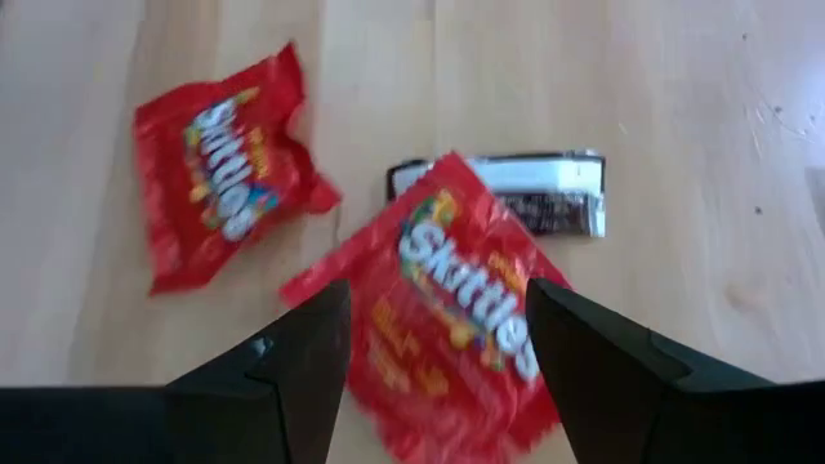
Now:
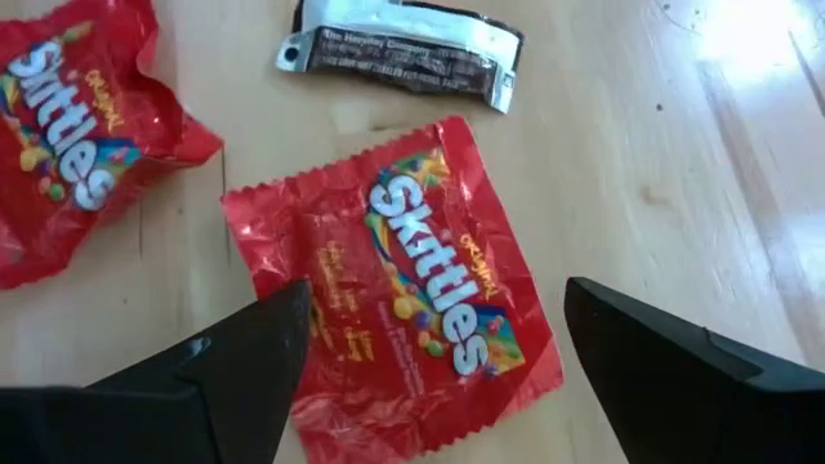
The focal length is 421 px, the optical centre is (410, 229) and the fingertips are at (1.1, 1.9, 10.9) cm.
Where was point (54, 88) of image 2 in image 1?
[225, 139]
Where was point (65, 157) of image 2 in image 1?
[223, 197]
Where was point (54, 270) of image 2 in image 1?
[199, 284]
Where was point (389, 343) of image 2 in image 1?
[455, 370]
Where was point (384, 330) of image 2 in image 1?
[449, 360]
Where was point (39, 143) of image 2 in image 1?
[206, 183]
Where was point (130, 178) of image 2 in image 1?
[267, 219]
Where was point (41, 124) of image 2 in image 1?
[210, 168]
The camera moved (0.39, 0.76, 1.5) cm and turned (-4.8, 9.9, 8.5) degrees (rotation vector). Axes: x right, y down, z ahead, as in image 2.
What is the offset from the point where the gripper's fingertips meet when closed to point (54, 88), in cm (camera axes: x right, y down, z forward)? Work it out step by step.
Match in image 1: (225, 139)
Lens distortion: small
Without the rotation = (225, 139) rotated by (4.8, -9.9, -8.5) degrees = (109, 128)
Disparity in x = 109 − 54 = 55 px
Pixels from centre = 109 − 410 = -301 px
Depth = (focal length × move right − pixels from centre × move ahead) / disparity = (421 × 0.39 − (-301) × 1.5) / 55 = (164.19 − (-451.5)) / 55 = 615.69 / 55 = 11.2 cm
Right of the camera = (x − centre x) × depth / focal length = (54 − 410) × 11.2 / 421 = -9.5 cm
Down from the camera = (y − centre y) × depth / focal length = (88 − 229) × 11.2 / 421 = -3.8 cm
Offset = (right, down, depth) − fingertips = (-9.5, -3.8, 11.2) − (1.1, 1.9, 10.9) = (-10.6, -5.7, 0.3) cm
Would the fingertips close on that exact spot? no
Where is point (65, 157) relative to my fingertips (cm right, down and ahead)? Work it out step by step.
Match in image 1: (223, 197)
Lens distortion: small
Without the rotation = (223, 197) rotated by (4.8, -9.9, -8.5) degrees = (120, 193)
Disparity in x = 120 − 65 = 55 px
Pixels from centre = 120 − 410 = -290 px
Depth = (focal length × move right − pixels from centre × move ahead) / disparity = (421 × 0.39 − (-290) × 1.5) / 55 = (164.19 − (-435)) / 55 = 599.19 / 55 = 10.9 cm
Right of the camera ≈ -9.1 cm
Down from the camera ≈ -1.9 cm
Offset = (right, down, depth) − fingertips = (-9.1, -1.9, 10.9) − (1.1, 1.9, 10.9) = (-10.2, -3.8, 0.0) cm
Would the fingertips close on that exact spot? no
